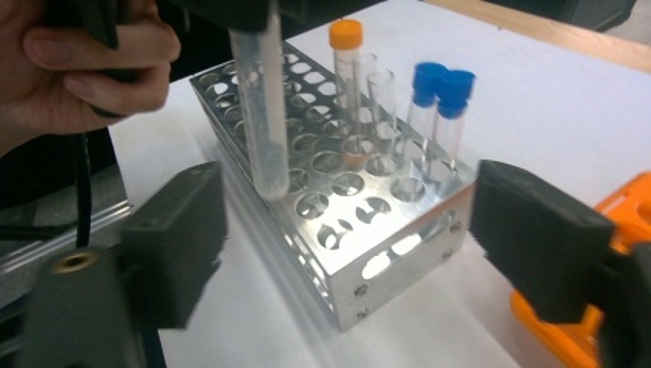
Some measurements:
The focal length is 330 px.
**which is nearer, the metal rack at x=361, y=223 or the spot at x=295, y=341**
The metal rack at x=361, y=223.

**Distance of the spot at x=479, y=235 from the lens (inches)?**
3.8 in.

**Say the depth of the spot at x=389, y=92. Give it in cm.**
18.9 cm.

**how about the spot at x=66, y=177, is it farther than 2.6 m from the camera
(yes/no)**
No.

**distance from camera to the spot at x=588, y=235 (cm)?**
6.6 cm.

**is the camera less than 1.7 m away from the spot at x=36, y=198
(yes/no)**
Yes.

